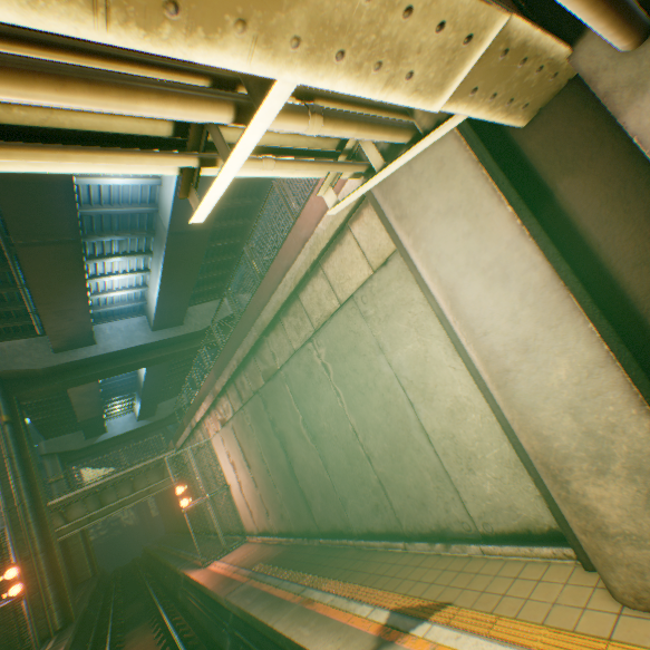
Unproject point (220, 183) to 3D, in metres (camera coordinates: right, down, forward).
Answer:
(-0.90, -1.22, 3.13)

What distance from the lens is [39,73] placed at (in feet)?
6.28

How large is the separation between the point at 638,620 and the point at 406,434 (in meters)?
3.70

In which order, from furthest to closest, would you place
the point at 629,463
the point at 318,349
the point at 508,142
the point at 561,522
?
the point at 318,349, the point at 561,522, the point at 508,142, the point at 629,463

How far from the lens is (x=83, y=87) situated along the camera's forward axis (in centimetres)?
203

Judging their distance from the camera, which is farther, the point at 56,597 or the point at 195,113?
the point at 56,597

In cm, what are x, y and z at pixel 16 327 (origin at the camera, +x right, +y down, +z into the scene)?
(-1757, 14, 2098)

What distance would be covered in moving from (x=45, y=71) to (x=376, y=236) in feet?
15.3

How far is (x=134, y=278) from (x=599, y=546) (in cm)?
2328

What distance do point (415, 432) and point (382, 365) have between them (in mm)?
1326

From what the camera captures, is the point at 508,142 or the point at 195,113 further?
the point at 508,142

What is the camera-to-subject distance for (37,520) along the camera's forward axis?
1882 cm

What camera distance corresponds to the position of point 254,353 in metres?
11.0

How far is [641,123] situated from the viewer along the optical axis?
101 inches

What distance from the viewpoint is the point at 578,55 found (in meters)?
2.78

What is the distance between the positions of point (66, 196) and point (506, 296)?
14.9m

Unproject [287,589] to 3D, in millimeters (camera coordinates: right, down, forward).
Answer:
(-866, 6149, 8243)

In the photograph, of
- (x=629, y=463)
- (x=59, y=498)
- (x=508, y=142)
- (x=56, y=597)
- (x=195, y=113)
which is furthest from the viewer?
(x=59, y=498)

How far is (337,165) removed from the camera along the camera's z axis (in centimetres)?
414

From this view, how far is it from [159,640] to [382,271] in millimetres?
15747

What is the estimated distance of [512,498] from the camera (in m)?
5.08

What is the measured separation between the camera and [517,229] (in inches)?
135

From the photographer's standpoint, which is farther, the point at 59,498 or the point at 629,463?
the point at 59,498
